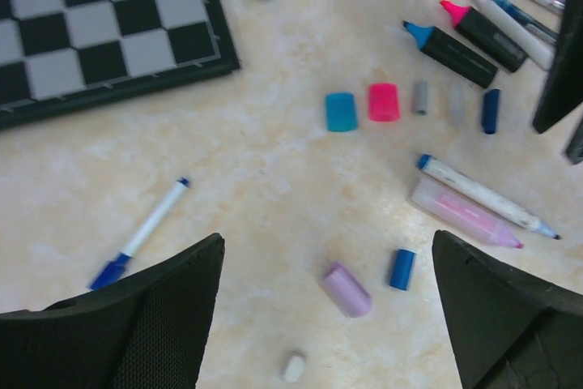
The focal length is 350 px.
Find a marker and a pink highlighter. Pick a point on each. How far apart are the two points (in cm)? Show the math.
Marker: pixel (437, 44), depth: about 31.7 cm
Pink highlighter: pixel (480, 224), depth: about 28.9 cm
Offset in the image plane: about 16.3 cm
Depth offset = 31.7 - 28.9 = 2.8 cm
Straight-line distance = sqrt(offset in the image plane^2 + depth offset^2) = sqrt(16.3^2 + 2.8^2) = 16.5 cm
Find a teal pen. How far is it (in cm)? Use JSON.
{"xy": [521, 16], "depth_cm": 34.2}
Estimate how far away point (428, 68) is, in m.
0.328
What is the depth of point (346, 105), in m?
0.299
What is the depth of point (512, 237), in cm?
29.3
